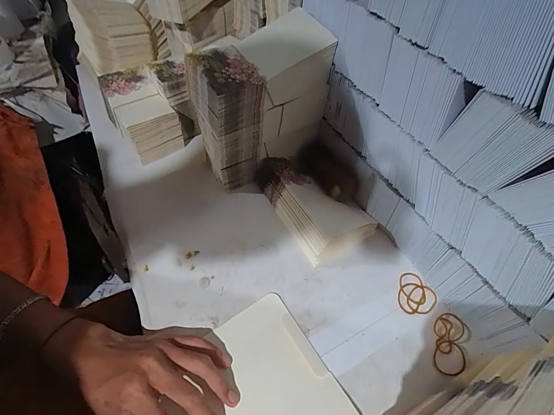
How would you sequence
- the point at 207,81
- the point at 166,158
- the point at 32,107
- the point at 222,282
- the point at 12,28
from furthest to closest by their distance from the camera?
the point at 12,28 → the point at 32,107 → the point at 166,158 → the point at 222,282 → the point at 207,81

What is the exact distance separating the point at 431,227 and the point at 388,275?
8.6cm

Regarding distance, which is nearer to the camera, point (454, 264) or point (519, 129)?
point (519, 129)

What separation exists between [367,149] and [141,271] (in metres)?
0.336

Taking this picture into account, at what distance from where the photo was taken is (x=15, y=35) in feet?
2.068

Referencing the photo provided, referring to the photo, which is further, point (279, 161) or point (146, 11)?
point (146, 11)

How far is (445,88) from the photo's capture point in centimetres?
25.7

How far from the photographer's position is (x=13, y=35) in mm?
628

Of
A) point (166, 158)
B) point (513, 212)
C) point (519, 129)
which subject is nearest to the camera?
point (519, 129)

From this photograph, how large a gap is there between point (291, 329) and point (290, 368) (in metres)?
0.039

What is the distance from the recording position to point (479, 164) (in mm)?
254

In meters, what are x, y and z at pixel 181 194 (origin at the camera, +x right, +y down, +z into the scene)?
(-0.152, -0.021, 0.460)

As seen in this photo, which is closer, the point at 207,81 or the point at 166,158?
the point at 207,81

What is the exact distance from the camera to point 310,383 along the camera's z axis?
304 mm

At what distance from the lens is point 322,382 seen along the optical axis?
0.995 ft

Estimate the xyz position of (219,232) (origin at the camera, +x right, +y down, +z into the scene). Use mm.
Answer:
(-83, 36, 419)

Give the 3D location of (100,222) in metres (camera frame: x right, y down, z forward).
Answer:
(-0.520, 0.043, 0.854)

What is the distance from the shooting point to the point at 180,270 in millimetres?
377

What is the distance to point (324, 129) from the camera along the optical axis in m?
0.438

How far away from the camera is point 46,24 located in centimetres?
62.8

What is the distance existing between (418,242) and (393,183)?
83 millimetres

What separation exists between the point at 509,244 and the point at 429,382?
16.6 cm

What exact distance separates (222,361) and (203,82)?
0.302 metres
